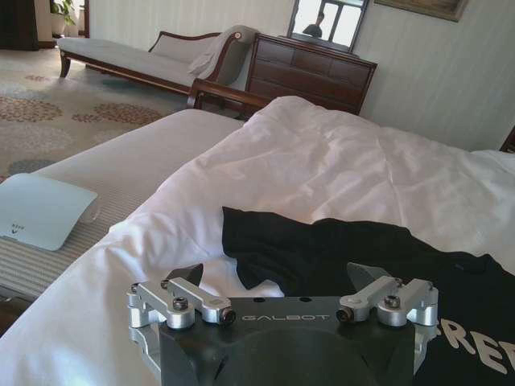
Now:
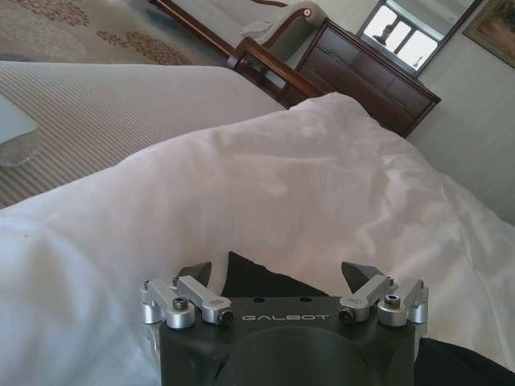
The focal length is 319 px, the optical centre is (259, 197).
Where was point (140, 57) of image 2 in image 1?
[114, 124]
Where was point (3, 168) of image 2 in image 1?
[87, 224]
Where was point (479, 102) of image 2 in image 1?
[412, 53]
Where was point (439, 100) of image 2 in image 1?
[376, 64]
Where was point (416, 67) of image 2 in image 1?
[348, 43]
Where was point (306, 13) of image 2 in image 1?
[237, 36]
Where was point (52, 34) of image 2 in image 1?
[40, 133]
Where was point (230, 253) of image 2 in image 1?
[222, 208]
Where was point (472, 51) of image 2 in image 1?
[388, 13]
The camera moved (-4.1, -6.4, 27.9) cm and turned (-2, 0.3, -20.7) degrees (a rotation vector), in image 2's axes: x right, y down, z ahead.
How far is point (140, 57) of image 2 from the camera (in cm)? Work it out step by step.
Same point in image 1: (114, 124)
Lens distortion: small
With the camera's turn undone = (114, 124) rotated by (2, -0.3, 20.7) degrees = (148, 65)
Shift in x = 148 - 140 = 8 px, too small to triangulate
Depth: about 221.2 cm
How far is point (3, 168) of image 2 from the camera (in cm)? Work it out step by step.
Same point in image 1: (87, 224)
Lens distortion: small
With the camera's turn undone = (87, 224) rotated by (2, -0.3, 20.7) degrees = (88, 150)
Shift in x = 88 - 3 = 85 px
Pixels from centre = 88 - 259 = -171 px
Depth = (focal length * move right - pixels from centre * move ahead) / shift = (319 * (-4.1) - (-171) * 27.9) / 85 = (-1307.9 - (-4770.9)) / 85 = 3463 / 85 = 40.7 cm
